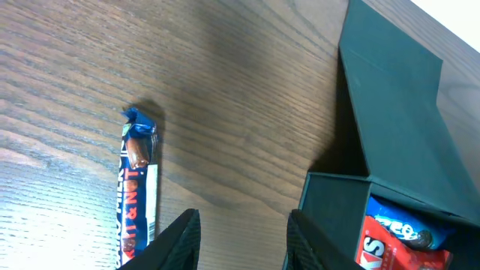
> How far do I shift left or right to line up with the blue Oreo pack near [422, 235]? Answer in inches. Digits only. Positive means right.
8.1
> Find the left/right offset of the blue packet near [137, 183] relative to the tips of the gripper. Answer in inches. Digits only. Use signs: + is right.
-3.0
> What's the approach-axis offset to the blue Oreo pack near [422, 235] from the fingertips? Answer in inches. Digits only.
4.9
